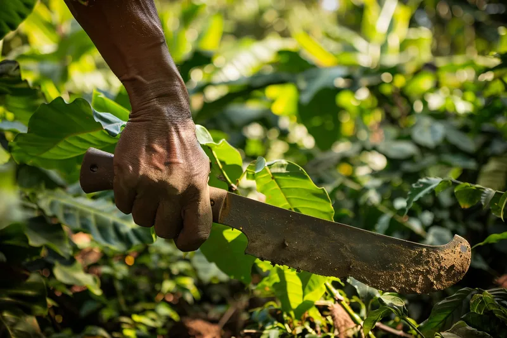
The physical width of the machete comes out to 2.1 inches.
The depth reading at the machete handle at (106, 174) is 25.8 inches.
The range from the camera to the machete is 27.3 inches.
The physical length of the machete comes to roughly 16.0 inches.
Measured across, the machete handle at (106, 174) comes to 1.4 inches.
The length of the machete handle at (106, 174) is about 5.6 inches.
